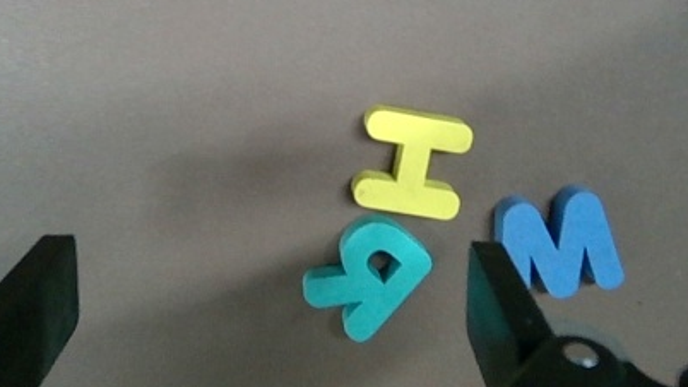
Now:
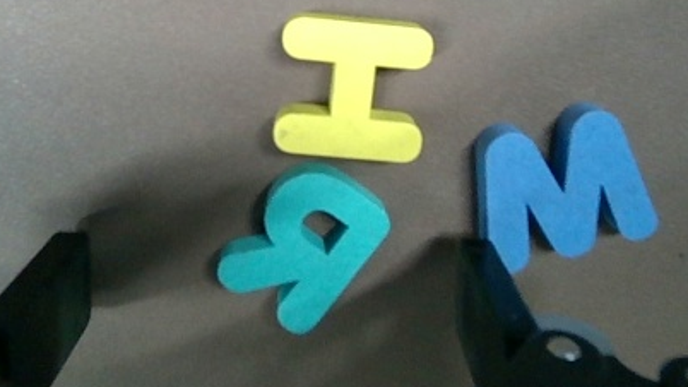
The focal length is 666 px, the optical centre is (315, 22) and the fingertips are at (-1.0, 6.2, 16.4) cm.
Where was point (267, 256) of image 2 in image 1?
[341, 281]
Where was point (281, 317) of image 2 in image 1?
[347, 328]
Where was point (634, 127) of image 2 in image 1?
[610, 205]
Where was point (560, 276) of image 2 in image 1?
[552, 311]
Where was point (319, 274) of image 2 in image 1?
[377, 298]
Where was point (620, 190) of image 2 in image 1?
[598, 252]
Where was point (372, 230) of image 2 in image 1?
[418, 268]
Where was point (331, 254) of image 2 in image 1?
[387, 283]
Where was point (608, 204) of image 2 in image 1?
[588, 261]
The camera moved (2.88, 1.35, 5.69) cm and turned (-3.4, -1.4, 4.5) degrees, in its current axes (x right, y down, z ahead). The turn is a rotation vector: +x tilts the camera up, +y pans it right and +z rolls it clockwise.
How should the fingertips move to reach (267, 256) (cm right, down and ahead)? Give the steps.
In image 1: (341, 281)
Lens distortion: small
Corrected for the turn = (341, 281) rotated by (3.4, 1.4, -4.5) degrees = (375, 233)
Disparity in x = 375 − 267 = 108 px
Pixels from centre = 375 − 315 = 60 px
Depth = (focal length × move right − pixels from centre × move ahead) ÷ disparity = (666 × 2.88 − 60 × 5.69) ÷ 108 = (1918.08 − 341.4) ÷ 108 = 1576.68 ÷ 108 = 14.6 cm
Right of the camera = (x − centre x) × depth ÷ focal length = (267 − 315) × 14.6 ÷ 666 = -1.1 cm
Down from the camera = (y − centre y) × depth ÷ focal length = (256 − 22) × 14.6 ÷ 666 = 5.1 cm
Offset = (right, down, depth) − fingertips = (-1.1, 5.1, 14.6) − (-1.0, 6.2, 16.4) = (-0.1, -1.1, -1.8) cm
Would closing now pinch that exact spot? maybe
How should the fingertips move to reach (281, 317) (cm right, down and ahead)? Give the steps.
In image 1: (347, 328)
Lens distortion: small
Corrected for the turn = (347, 328) rotated by (3.4, 1.4, -4.5) degrees = (384, 278)
Disparity in x = 384 − 281 = 103 px
Pixels from centre = 384 − 315 = 69 px
Depth = (focal length × move right − pixels from centre × move ahead) ÷ disparity = (666 × 2.88 − 69 × 5.69) ÷ 103 = (1918.08 − 392.61) ÷ 103 = 1525.47 ÷ 103 = 14.8 cm
Right of the camera = (x − centre x) × depth ÷ focal length = (281 − 315) × 14.8 ÷ 666 = -0.8 cm
Down from the camera = (y − centre y) × depth ÷ focal length = (317 − 22) × 14.8 ÷ 666 = 6.6 cm
Offset = (right, down, depth) − fingertips = (-0.8, 6.6, 14.8) − (-1.0, 6.2, 16.4) = (0.2, 0.4, -1.6) cm
Would closing now pinch that exact spot? yes
